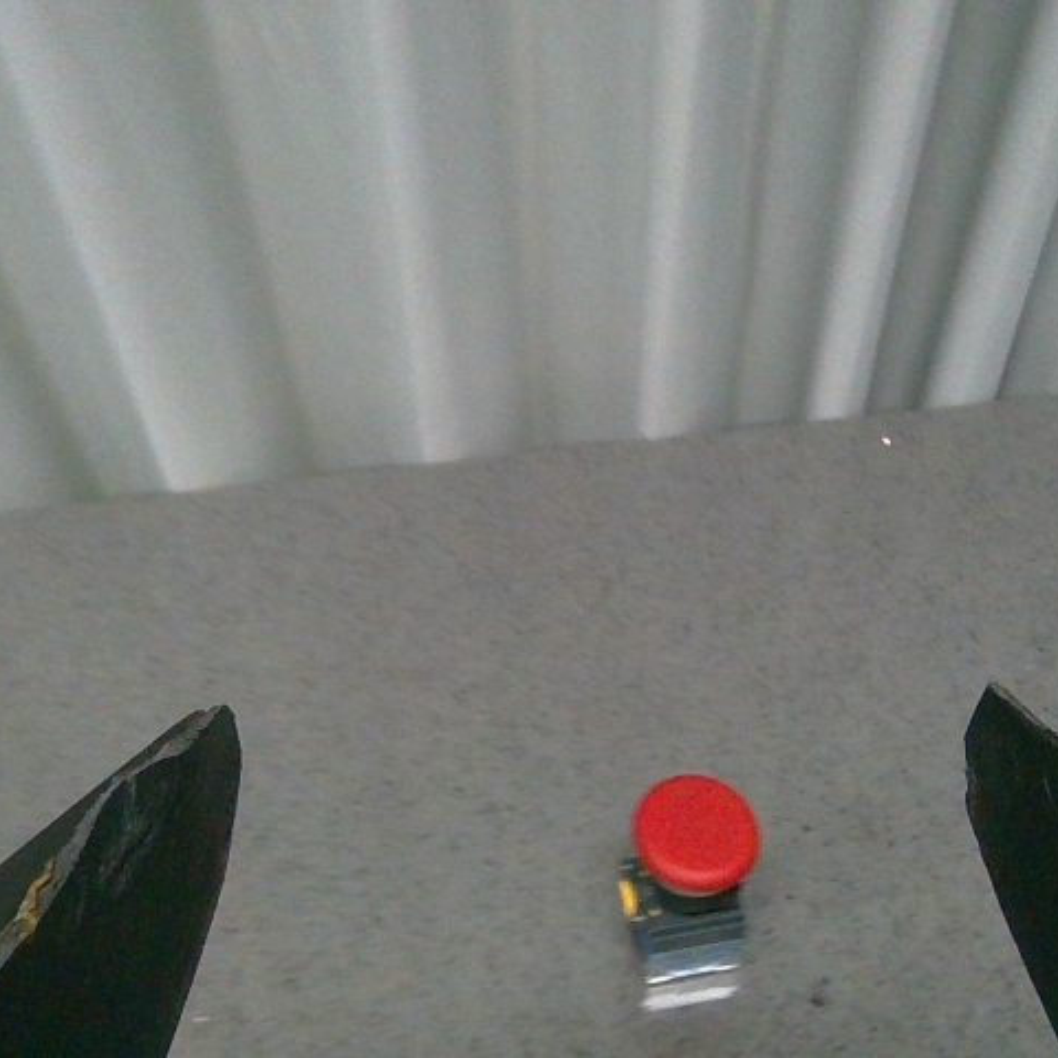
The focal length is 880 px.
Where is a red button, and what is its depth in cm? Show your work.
Location: (695, 827)
Edge pixels: (633, 834), (759, 834)
Size in pixels = 759 - 633 = 126 px
Real size ≈ 3.7 cm
Depth = focal length · real size / size in pixels = 880 · 3.7 / 126 = 25.8 cm
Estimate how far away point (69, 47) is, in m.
0.400
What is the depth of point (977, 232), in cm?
50.1
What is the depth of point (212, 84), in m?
0.432
